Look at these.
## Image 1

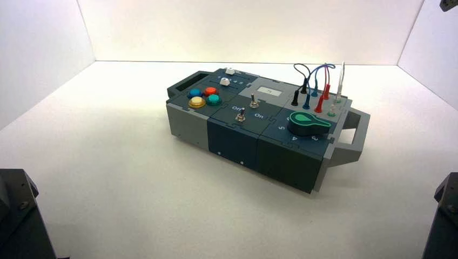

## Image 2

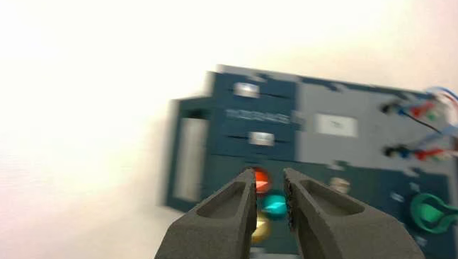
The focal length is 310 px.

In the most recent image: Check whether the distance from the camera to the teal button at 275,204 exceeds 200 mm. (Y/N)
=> Y
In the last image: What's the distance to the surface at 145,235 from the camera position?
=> 388 mm
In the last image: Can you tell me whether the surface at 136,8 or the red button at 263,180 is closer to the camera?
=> the red button at 263,180
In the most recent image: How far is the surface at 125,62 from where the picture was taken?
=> 444 mm
